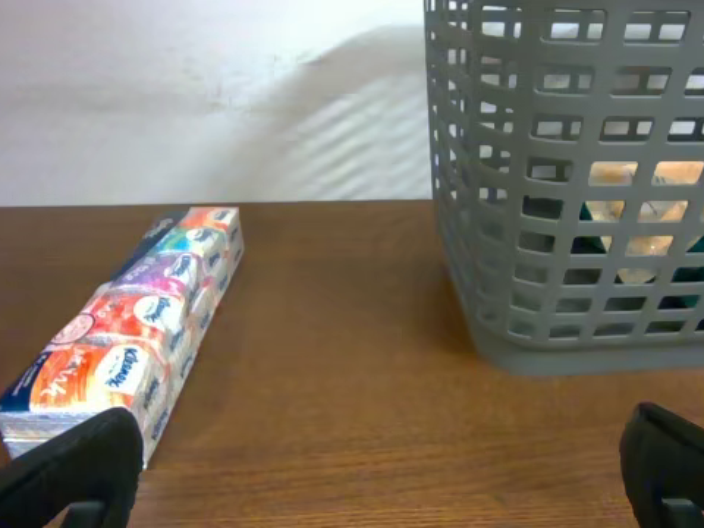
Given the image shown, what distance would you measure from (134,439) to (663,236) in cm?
29.6

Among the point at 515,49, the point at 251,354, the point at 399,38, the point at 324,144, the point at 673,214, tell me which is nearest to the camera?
the point at 515,49

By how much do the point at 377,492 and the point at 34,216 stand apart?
0.557m

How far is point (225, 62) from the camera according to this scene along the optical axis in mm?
545

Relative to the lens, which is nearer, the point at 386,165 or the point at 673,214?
the point at 673,214

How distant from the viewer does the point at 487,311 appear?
0.335m

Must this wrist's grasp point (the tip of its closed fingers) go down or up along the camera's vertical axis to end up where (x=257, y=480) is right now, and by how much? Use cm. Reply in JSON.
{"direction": "down", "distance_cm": 9.1}

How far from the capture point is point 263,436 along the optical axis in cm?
30.8

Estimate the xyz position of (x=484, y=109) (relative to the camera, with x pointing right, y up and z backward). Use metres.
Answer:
(0.076, 0.089, -0.267)

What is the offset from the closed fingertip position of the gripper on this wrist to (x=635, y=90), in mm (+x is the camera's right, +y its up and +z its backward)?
(128, 117, -121)

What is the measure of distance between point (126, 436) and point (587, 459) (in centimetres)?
28.0

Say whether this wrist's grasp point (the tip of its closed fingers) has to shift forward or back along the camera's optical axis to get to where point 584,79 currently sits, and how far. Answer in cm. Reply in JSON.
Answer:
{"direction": "forward", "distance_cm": 13.1}

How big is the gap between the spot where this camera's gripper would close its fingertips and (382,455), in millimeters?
213

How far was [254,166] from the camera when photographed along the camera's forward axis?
0.607m

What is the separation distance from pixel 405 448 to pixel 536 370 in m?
0.117

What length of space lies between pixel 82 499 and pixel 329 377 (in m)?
0.280

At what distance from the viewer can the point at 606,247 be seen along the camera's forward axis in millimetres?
273

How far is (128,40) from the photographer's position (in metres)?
0.536

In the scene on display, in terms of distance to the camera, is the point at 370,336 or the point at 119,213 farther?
the point at 119,213

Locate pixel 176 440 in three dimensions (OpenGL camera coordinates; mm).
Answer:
(-109, -111, -308)

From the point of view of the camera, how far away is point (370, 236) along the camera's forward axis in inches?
21.11

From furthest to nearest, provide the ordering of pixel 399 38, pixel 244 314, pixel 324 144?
pixel 324 144 > pixel 399 38 > pixel 244 314

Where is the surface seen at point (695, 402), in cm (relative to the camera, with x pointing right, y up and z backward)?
(24.1, -9.8, -31.2)

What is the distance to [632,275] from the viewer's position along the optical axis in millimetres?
286

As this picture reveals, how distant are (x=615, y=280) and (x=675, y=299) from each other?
0.051 meters

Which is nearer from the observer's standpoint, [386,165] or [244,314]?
[244,314]

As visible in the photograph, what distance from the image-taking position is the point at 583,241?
0.277 m
